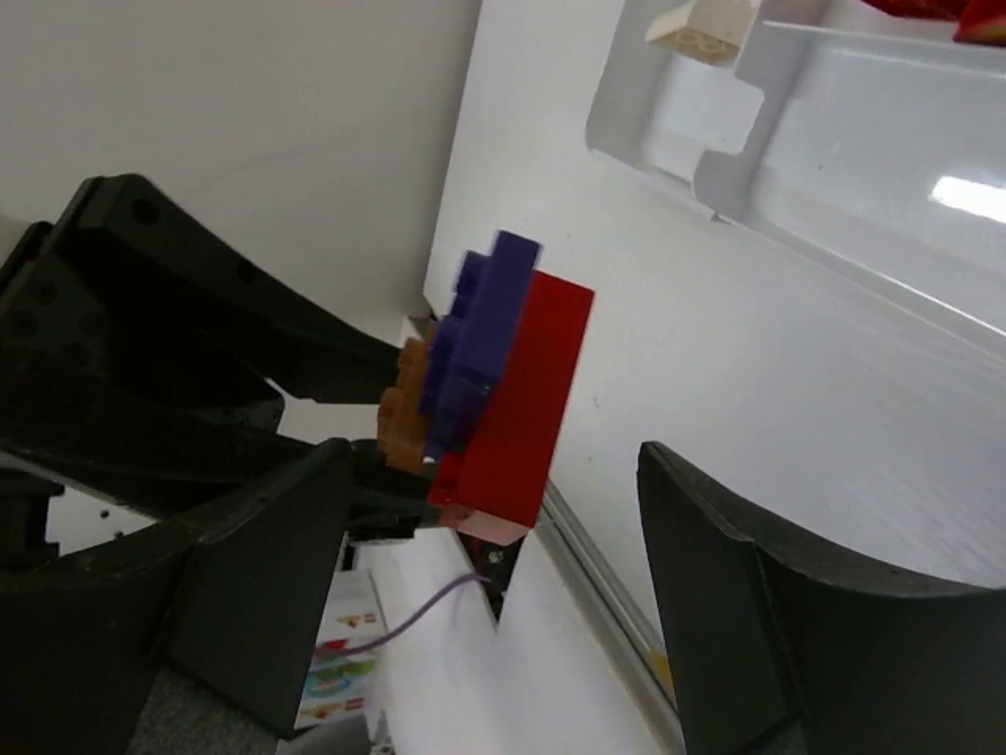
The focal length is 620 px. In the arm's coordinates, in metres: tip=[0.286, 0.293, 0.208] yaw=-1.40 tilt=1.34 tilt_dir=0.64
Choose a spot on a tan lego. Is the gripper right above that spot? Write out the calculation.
Tan lego: pixel (403, 428)
Where the gripper would land: (492, 452)
Gap right in the picture ≈ -0.014 m
Gap up in the picture ≈ 0.006 m
Picture right, in the arm's axes = (cos(yaw), sin(yaw)) = (cos(-1.40), sin(-1.40)) = (0.170, -0.985)
Picture up, in the arm's axes = (-sin(yaw), cos(yaw)) = (0.985, 0.170)
Move = gap right × picture right + gap up × picture up = -0.014 × (0.170, -0.985) + 0.006 × (0.985, 0.170) = (0.004, 0.015) m
New position = tip + move = (0.286, 0.293) + (0.004, 0.015) = (0.290, 0.308) m
Distance to move = √(0.004² + 0.015²) = 0.016 m
Lined up (within 0.02 m)? 0.016 < 0.02, so yes
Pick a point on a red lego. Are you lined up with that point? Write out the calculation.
Red lego: pixel (488, 488)
Where the gripper would land: (492, 452)
Gap right in the picture ≈ 0.013 m
Gap up in the picture ≈ -0.008 m
Picture right, in the arm's axes = (cos(yaw), sin(yaw)) = (cos(-1.40), sin(-1.40)) = (0.170, -0.985)
Picture up, in the arm's axes = (-sin(yaw), cos(yaw)) = (0.985, 0.170)
Move = gap right × picture right + gap up × picture up = 0.013 × (0.170, -0.985) + (-0.008) × (0.985, 0.170) = (-0.006, -0.014) m
New position = tip + move = (0.286, 0.293) + (-0.006, -0.014) = (0.280, 0.279) m
Distance to move = √((-0.006)² + (-0.014)²) = 0.015 m
Lined up (within 0.02 m)? 0.015 < 0.02, so yes
